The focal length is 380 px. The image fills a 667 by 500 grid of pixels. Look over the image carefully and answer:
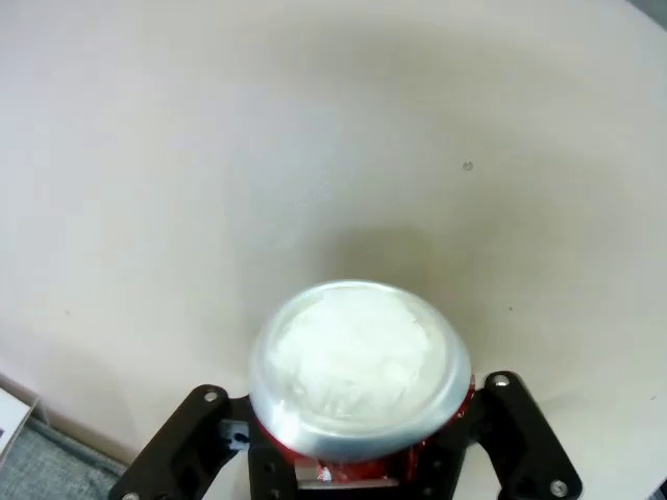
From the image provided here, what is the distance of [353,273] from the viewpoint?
144 mm

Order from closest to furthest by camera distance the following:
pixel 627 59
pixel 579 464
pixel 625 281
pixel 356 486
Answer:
1. pixel 356 486
2. pixel 627 59
3. pixel 625 281
4. pixel 579 464

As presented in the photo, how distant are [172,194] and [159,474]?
103 millimetres

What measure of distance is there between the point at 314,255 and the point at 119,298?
0.096 metres

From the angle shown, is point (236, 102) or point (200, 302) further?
point (200, 302)

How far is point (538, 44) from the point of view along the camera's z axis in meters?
0.109

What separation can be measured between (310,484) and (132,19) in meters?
0.173

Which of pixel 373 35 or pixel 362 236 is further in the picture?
pixel 362 236

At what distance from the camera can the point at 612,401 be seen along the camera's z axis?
0.159 metres

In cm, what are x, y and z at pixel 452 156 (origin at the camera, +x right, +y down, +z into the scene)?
(4.2, -3.6, 12.7)

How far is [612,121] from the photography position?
11.5cm

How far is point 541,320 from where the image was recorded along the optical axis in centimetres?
14.6

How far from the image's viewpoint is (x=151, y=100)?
0.126m

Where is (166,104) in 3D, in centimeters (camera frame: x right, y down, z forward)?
(-6.5, -5.9, 12.7)

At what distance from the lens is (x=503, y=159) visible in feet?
0.411

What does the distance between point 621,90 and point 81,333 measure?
0.912ft

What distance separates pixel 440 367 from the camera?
3.58 inches

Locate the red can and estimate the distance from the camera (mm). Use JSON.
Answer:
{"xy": [361, 380], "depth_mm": 88}
